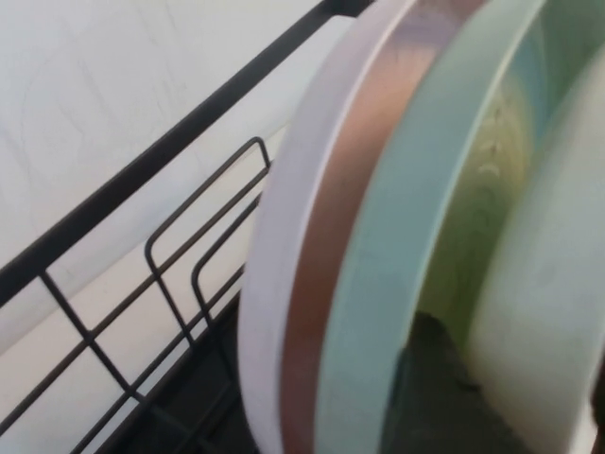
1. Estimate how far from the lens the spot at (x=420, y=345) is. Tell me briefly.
Depth: 9.2 centimeters.
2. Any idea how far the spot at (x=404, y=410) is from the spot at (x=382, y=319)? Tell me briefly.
Estimated: 1.5 centimeters.
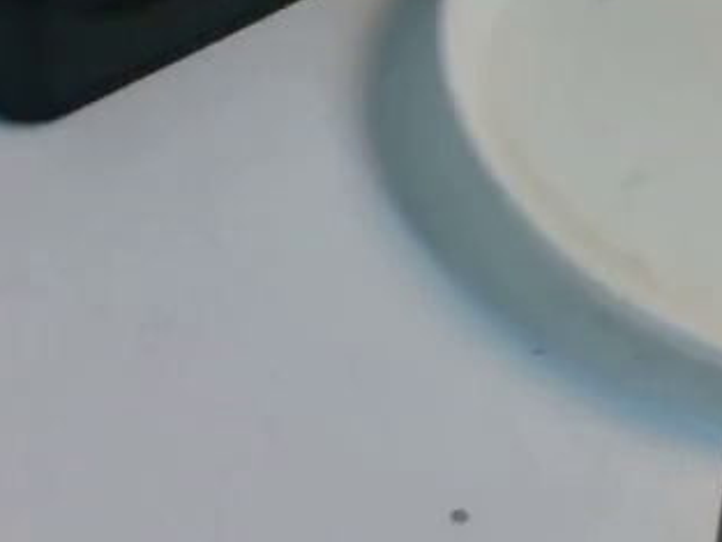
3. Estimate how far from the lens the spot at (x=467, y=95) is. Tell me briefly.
Depth: 36.8 centimeters.
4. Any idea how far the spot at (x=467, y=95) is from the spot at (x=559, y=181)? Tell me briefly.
Estimated: 3.3 centimeters.
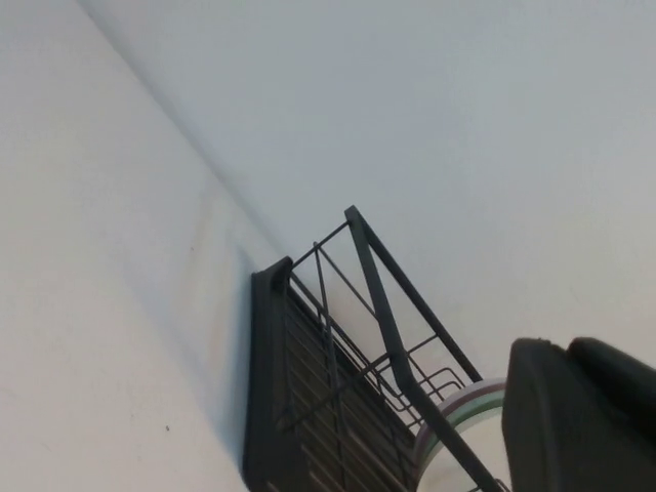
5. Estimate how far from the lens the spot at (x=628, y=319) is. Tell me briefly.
Depth: 80.5 centimeters.
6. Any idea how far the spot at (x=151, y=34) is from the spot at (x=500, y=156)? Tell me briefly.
Estimated: 42.0 centimeters.
